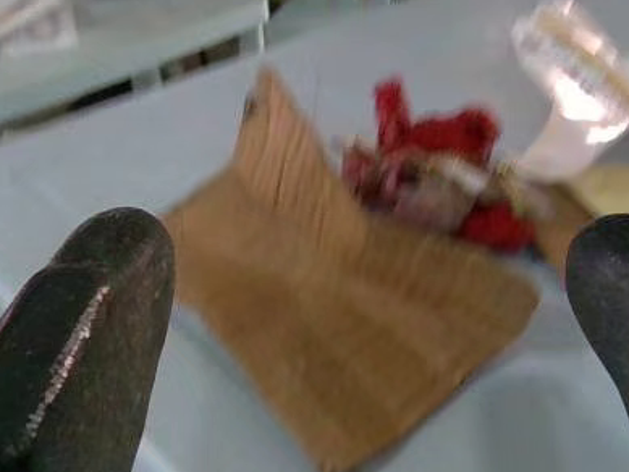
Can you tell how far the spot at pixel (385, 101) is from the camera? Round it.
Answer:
21 centimeters
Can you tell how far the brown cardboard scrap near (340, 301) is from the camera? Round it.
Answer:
19 centimeters
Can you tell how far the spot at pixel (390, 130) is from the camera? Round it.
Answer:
21 centimeters
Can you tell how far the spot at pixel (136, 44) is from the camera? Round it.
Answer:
99 centimeters
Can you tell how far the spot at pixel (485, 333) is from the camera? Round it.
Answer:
18 centimeters
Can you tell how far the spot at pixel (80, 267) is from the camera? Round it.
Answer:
8 centimeters
